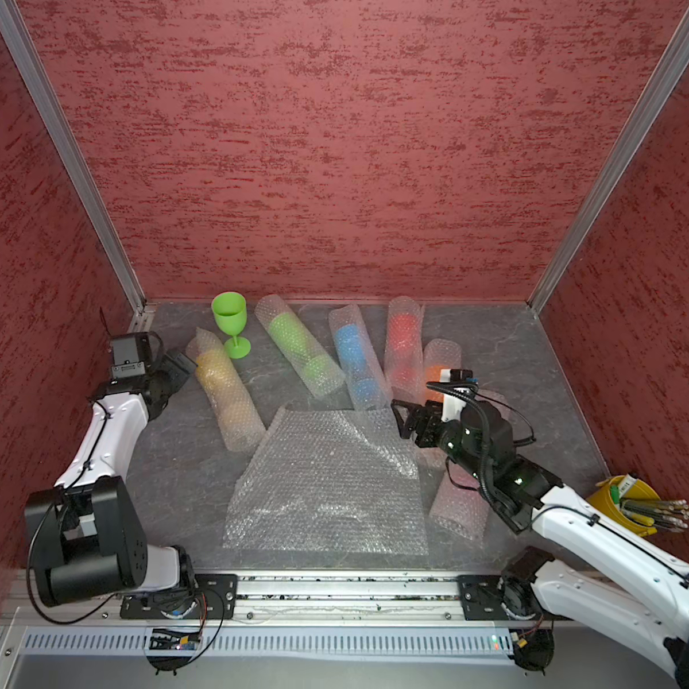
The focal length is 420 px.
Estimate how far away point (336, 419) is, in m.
0.980
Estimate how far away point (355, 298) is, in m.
1.266
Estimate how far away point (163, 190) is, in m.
0.985
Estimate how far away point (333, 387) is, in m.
1.043
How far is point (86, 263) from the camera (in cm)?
100.7
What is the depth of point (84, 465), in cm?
47.0
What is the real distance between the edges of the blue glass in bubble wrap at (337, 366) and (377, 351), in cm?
10.4
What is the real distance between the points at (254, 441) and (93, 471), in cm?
49.6
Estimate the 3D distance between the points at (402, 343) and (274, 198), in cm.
46.9
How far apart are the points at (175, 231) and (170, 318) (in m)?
0.257
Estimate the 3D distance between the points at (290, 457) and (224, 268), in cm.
56.7
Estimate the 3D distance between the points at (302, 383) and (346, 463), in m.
0.223
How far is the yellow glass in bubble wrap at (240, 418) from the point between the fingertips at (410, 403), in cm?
36.2
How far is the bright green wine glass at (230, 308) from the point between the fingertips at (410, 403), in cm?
50.8
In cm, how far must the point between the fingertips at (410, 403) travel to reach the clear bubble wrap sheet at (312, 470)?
27.0
